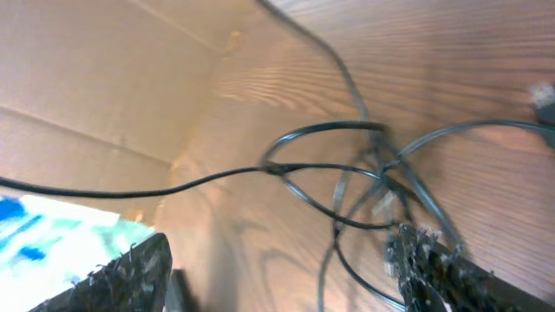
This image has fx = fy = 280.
Depth aside, aligning with the black plug needs a move of 190 mm right and 30 mm up.
The black plug lies ahead of the gripper tips, along the gripper axis, by 129 mm.
